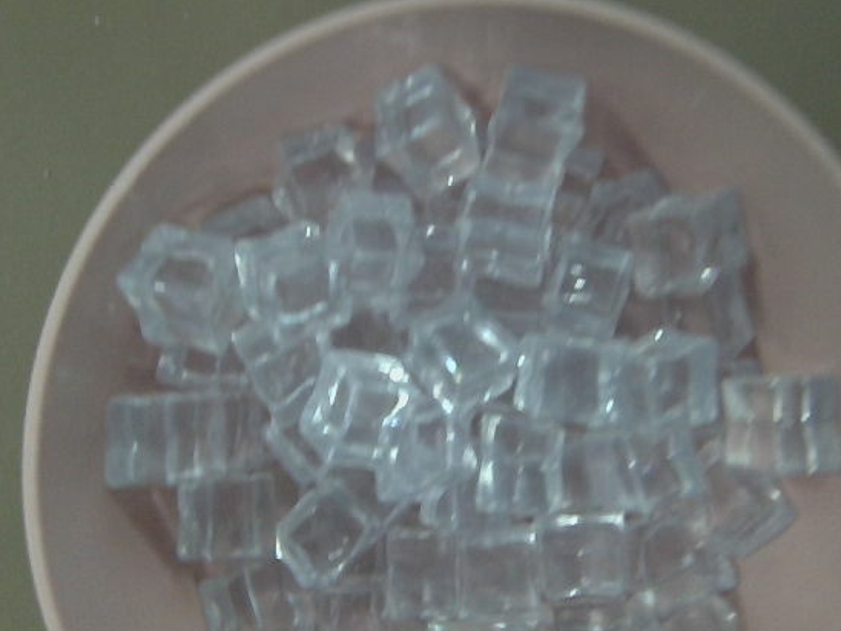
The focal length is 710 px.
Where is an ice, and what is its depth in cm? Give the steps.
Position in the image: (178, 284)
Opposite edges: (117, 279), (238, 295)
Size in pixels = √((238 - 117)² + (295 - 279)²) = 122 px
Actual size ≈ 3.0 cm
Depth = focal length · actual size / size in pixels = 710 · 3.0 / 122 = 17.5 cm
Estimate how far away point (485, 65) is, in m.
0.189
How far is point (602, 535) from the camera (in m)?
0.200
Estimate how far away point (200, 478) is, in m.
0.192
